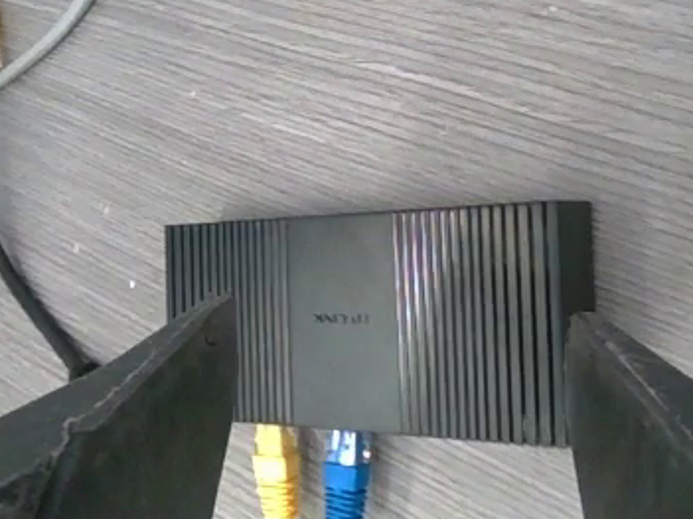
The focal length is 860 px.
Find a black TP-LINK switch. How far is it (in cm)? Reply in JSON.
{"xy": [407, 308], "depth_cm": 24.5}
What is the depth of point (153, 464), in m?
0.10
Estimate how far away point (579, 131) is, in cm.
24.9
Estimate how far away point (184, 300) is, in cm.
28.4
